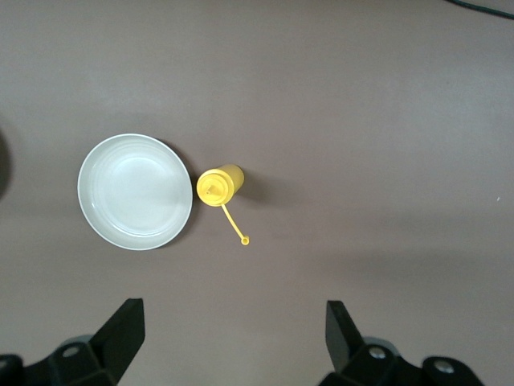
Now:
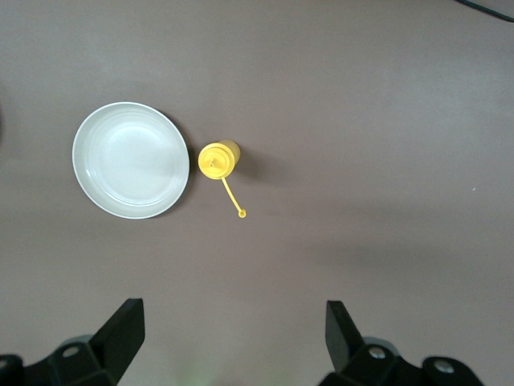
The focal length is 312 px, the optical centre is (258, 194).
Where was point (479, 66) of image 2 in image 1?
[490, 68]
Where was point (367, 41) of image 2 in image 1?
[366, 53]
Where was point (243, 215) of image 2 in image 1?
[246, 242]
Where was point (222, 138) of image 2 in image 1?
[224, 163]
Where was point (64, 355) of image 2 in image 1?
on the gripper
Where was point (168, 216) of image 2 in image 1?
[174, 246]
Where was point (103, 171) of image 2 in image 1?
[108, 204]
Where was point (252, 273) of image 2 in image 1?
[265, 301]
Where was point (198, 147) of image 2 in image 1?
[199, 174]
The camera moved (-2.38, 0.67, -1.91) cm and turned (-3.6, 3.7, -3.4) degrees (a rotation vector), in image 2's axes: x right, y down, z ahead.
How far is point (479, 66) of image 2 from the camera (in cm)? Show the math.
Same point in image 1: (490, 68)
Lens distortion: small
Without the rotation = (490, 68) rotated by (3.6, -3.7, 3.4) degrees = (473, 64)
Disparity in x = 473 - 479 = -6 px, too small to triangulate
Estimated depth ≈ 50.7 cm
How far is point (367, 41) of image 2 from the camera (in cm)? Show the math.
Same point in image 1: (366, 53)
Lens distortion: small
Without the rotation = (366, 53) rotated by (3.6, -3.7, 3.4) degrees = (356, 38)
Disparity in x = 356 - 367 = -11 px
Pixels from centre = 356 - 258 = 98 px
Depth = (focal length * move right - pixels from centre * move ahead) / disparity = (312 * (-2.38) - 98 * (-1.91)) / (-11) = (-742.56 - (-187.18)) / (-11) = -555.38 / (-11) = 50.5 cm
